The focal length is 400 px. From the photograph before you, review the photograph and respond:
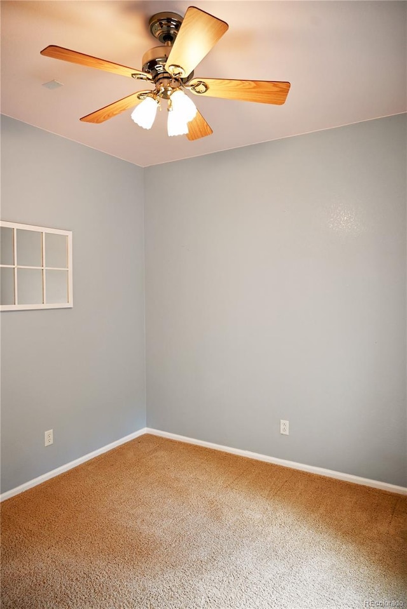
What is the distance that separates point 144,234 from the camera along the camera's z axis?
12.5 ft

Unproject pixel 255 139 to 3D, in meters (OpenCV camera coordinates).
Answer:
(0.41, -1.28, 3.07)

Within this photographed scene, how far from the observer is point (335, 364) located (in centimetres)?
289

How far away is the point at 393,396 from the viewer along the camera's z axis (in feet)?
8.79

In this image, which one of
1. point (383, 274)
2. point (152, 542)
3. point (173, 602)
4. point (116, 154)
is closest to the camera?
point (173, 602)

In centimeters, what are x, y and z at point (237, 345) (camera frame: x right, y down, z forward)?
(28, 35, 332)

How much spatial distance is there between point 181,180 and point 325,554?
9.71 ft

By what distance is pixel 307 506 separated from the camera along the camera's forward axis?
2543 mm

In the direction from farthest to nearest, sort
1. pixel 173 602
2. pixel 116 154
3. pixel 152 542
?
pixel 116 154 > pixel 152 542 > pixel 173 602

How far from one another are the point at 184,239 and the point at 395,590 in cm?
279

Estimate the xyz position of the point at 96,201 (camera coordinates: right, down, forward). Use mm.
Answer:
(-890, -856, 3307)

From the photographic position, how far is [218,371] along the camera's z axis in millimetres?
3424

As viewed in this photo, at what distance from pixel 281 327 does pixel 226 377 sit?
2.18 feet

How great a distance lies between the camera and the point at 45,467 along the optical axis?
9.57 feet

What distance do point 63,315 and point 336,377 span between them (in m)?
2.08

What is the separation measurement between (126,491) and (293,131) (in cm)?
283

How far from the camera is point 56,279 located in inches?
117

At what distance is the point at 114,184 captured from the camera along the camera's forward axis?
11.4 ft

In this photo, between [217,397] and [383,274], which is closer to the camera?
[383,274]

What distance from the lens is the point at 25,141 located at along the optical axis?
2.73 m

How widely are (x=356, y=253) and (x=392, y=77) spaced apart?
107cm

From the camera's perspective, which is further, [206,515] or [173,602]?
[206,515]

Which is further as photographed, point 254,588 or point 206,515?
point 206,515
